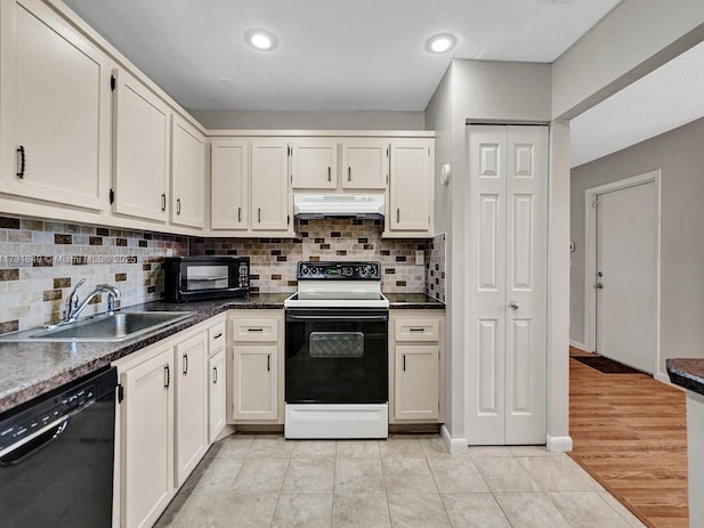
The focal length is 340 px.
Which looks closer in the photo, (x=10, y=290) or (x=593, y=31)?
(x=10, y=290)

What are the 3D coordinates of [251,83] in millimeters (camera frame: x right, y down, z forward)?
(-727, -1307, 2485)

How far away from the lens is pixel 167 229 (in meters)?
2.14

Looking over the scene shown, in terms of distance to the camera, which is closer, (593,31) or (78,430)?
(78,430)

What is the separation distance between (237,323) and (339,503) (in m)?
1.25

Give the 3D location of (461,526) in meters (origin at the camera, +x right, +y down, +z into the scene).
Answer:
(0.51, 1.22, 1.61)

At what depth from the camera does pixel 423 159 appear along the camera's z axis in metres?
2.64

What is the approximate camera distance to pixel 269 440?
93.7 inches

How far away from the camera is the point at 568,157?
2216 mm

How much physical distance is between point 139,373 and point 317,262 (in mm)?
1686

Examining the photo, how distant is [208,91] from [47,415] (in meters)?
2.42

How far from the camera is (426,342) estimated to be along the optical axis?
7.85 feet

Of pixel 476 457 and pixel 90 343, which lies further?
pixel 476 457

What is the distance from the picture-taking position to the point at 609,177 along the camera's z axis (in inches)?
159

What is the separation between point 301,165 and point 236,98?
768mm

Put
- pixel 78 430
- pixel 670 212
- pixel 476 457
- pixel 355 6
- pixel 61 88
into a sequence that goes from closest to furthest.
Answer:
1. pixel 78 430
2. pixel 61 88
3. pixel 355 6
4. pixel 476 457
5. pixel 670 212

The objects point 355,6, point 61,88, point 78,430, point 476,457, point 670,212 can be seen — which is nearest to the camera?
point 78,430

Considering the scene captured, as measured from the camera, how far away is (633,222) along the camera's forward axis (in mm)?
3744

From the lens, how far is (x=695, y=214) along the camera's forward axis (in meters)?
3.06

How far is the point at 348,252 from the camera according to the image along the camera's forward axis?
3.01m

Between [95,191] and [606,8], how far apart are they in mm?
2549

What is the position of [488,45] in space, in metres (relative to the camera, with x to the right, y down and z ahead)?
(0.81, -1.29, 2.01)

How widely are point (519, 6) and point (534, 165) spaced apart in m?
0.91
